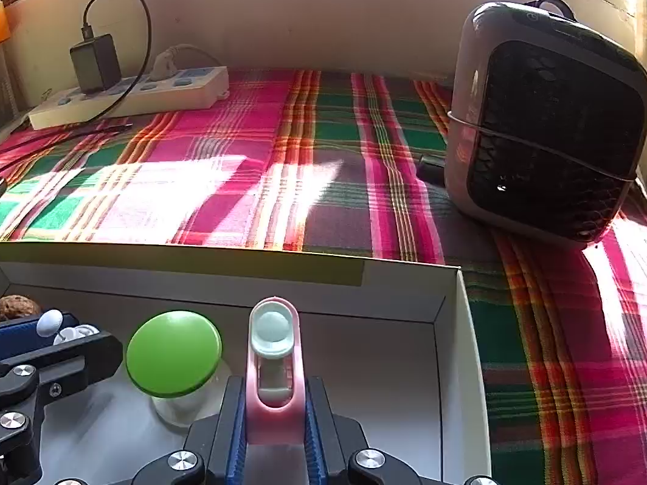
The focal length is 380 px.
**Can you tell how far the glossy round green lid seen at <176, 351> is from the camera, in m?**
0.12

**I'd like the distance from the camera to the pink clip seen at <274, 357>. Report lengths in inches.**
5

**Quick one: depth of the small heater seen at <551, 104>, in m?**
0.13

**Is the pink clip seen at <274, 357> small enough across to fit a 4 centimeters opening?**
Yes

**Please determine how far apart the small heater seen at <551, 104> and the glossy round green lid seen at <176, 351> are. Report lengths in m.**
0.20

